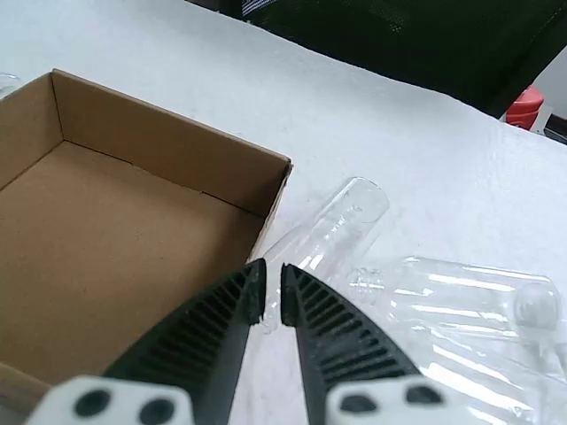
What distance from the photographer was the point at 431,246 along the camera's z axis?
0.28 metres

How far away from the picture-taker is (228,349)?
0.10m

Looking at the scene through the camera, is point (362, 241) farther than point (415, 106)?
No

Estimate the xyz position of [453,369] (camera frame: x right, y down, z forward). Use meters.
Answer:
(0.088, 0.085, 0.218)

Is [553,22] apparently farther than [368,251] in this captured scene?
Yes

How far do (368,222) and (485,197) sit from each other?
0.12 metres

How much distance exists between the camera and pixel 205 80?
13.66 inches

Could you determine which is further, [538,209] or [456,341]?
[538,209]

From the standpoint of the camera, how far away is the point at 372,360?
0.09m

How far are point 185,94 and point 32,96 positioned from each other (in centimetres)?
12.5

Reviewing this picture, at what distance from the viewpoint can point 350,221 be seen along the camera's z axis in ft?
0.90

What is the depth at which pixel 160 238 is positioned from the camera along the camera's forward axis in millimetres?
229

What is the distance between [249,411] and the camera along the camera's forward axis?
0.18m

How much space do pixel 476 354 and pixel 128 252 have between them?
20.3 centimetres

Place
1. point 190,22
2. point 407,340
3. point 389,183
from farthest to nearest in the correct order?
point 190,22 → point 389,183 → point 407,340

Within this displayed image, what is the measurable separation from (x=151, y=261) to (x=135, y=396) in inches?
6.06

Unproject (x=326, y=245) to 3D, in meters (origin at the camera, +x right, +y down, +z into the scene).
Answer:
(0.022, 0.021, 0.254)

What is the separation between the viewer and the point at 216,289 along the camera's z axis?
0.12m

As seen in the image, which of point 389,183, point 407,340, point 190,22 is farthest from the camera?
point 190,22

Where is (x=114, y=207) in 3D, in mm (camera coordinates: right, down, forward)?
(-104, -3, 236)

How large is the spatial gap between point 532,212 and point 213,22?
35.3 cm

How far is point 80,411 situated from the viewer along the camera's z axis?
0.07 meters
